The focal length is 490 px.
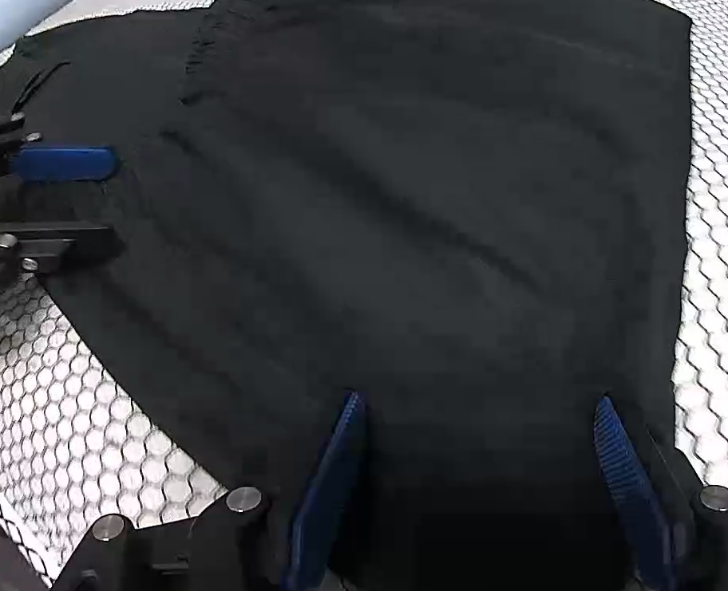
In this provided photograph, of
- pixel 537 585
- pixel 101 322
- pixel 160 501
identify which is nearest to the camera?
pixel 537 585

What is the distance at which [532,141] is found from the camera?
0.164 meters

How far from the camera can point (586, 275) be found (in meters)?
0.132

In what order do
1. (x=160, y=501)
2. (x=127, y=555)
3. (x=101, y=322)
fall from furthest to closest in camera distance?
(x=101, y=322)
(x=160, y=501)
(x=127, y=555)

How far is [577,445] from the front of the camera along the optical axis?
0.348 ft

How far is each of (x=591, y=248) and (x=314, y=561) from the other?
116 millimetres

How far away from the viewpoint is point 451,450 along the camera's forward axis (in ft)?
0.375

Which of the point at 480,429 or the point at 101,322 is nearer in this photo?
the point at 480,429

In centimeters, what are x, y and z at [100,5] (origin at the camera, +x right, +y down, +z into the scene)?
(-42.2, -40.8, 56.2)

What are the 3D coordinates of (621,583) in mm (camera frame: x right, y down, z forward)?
(56, 69, 89)

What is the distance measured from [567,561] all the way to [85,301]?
0.184m

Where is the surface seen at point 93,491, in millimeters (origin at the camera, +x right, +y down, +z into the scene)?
(-89, 61, 130)

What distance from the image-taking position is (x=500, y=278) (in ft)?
0.452

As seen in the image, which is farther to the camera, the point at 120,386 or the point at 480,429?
the point at 120,386

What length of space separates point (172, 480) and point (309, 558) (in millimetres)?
76

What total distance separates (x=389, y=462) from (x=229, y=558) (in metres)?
0.059

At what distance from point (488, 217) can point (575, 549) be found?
0.332 ft

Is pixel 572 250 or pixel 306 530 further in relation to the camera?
pixel 572 250

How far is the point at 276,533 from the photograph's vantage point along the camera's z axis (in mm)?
72

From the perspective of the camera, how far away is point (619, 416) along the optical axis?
3.47 inches

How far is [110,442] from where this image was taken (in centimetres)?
14.0

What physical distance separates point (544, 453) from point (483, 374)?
0.026m

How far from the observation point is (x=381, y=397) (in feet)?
0.416
